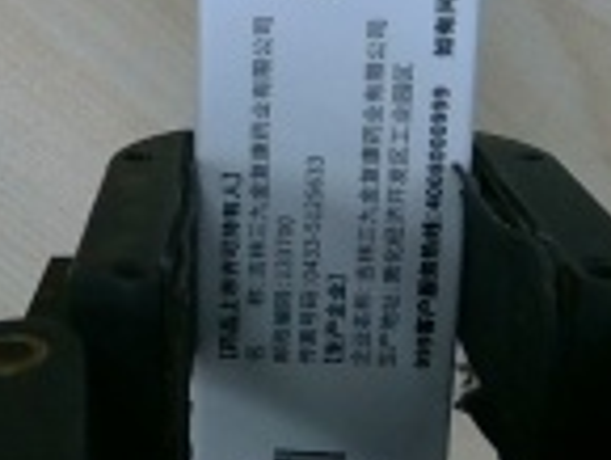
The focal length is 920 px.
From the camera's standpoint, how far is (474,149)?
0.096 meters

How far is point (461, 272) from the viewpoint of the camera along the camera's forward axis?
92 mm

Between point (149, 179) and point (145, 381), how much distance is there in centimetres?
2.3

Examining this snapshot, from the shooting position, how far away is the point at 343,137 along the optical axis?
0.288ft

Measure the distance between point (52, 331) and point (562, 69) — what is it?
141 mm

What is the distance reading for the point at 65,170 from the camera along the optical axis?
0.190 m

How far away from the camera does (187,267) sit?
87mm

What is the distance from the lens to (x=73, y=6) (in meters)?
0.180

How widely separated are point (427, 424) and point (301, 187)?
0.089 ft

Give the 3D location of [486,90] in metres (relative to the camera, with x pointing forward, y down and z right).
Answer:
(0.188, -0.029, 0.037)

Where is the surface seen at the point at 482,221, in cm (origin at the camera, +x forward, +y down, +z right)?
(8.8, -0.1, 1.6)

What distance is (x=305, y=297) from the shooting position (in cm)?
9.2

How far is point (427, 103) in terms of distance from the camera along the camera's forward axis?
0.286ft

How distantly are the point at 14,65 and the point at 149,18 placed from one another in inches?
1.17

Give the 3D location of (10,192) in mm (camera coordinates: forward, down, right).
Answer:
(191, -8, -63)

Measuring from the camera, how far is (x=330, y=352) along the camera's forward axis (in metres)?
0.094

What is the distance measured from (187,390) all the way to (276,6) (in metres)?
0.037

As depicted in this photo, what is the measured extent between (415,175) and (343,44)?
0.57 inches
